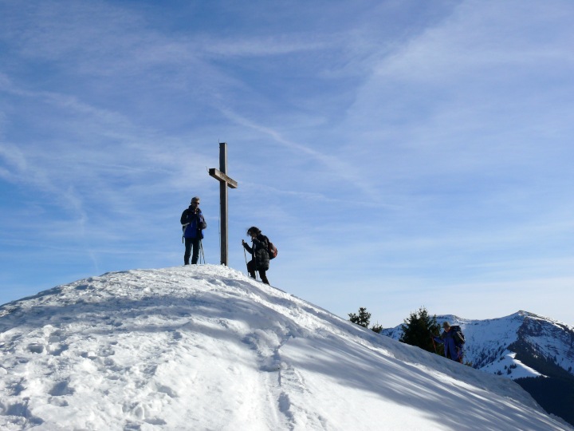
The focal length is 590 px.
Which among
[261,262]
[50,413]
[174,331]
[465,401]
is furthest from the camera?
[261,262]

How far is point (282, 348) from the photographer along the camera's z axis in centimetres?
898

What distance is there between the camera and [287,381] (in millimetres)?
7727

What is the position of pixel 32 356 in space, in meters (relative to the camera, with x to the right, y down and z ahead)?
(-3.04, 1.68, 7.02)

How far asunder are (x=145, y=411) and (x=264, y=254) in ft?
31.8

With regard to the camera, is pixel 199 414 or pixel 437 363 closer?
pixel 199 414

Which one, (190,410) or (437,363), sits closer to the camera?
(190,410)

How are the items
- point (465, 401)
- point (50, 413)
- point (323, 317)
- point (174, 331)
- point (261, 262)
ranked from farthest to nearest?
point (261, 262) > point (323, 317) > point (465, 401) > point (174, 331) > point (50, 413)

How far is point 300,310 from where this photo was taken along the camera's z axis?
12.4 m

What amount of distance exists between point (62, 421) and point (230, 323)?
155 inches

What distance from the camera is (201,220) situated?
1517 centimetres

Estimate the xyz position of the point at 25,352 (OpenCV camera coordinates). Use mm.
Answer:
(-3187, 1664, 7164)

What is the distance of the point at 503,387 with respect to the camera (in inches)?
579

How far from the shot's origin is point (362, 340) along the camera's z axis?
13.0 m

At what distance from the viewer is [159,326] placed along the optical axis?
28.1ft

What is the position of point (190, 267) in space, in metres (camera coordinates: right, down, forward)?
(-2.18, 1.18, 13.27)

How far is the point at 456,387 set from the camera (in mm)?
12023

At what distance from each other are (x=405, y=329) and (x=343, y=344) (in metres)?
18.1

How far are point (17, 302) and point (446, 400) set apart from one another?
7427 mm

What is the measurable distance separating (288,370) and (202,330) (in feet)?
4.75

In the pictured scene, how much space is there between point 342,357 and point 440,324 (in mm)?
20986

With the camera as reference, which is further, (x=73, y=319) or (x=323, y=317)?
(x=323, y=317)

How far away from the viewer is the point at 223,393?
6836 mm
